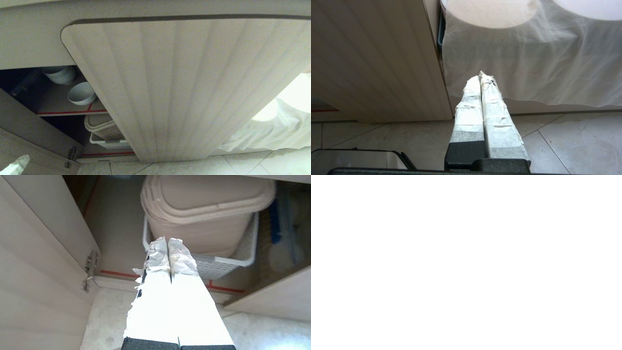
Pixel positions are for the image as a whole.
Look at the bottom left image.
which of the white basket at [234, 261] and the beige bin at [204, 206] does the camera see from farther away The white basket
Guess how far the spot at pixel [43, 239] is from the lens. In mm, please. 335 millimetres
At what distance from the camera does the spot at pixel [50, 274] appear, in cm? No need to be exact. 38 centimetres
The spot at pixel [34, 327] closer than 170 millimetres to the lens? No
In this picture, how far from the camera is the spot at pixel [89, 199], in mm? 771 millimetres
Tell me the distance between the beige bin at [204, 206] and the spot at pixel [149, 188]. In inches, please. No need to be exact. 4 inches
